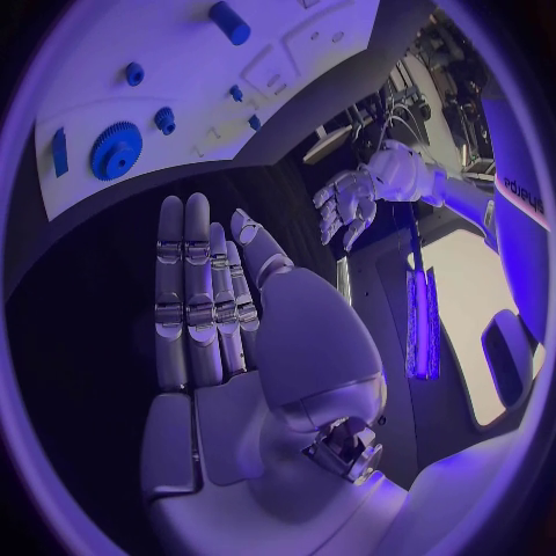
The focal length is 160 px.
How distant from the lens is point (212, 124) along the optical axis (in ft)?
0.650

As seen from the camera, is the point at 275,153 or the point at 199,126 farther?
the point at 275,153

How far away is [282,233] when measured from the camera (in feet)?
3.747

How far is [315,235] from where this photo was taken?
6.749 ft

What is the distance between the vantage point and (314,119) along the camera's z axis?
44.2 centimetres

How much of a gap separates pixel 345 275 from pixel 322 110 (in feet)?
8.310

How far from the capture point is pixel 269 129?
34.6cm

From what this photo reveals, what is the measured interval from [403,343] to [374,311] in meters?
0.550

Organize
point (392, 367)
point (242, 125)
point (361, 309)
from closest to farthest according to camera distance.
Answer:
point (242, 125)
point (392, 367)
point (361, 309)

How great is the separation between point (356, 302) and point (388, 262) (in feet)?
2.532

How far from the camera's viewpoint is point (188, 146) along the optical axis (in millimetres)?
203

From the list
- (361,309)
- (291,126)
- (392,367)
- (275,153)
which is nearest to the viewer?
(291,126)

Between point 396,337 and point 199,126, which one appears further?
point 396,337

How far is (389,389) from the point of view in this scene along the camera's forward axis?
104.8cm

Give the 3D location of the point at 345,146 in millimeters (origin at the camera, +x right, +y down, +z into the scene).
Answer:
(1087, -1573, 1870)

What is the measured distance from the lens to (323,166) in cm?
218.0

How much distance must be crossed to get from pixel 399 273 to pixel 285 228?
1.750 meters

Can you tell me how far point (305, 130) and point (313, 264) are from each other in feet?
4.008

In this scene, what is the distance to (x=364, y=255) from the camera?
2584 millimetres

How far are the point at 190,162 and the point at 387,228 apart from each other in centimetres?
307.6

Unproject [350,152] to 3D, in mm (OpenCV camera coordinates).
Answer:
(1155, -1503, 1876)

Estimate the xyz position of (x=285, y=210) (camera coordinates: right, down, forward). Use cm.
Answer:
(11.1, -47.9, 132.6)

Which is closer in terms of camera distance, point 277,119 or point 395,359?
point 277,119
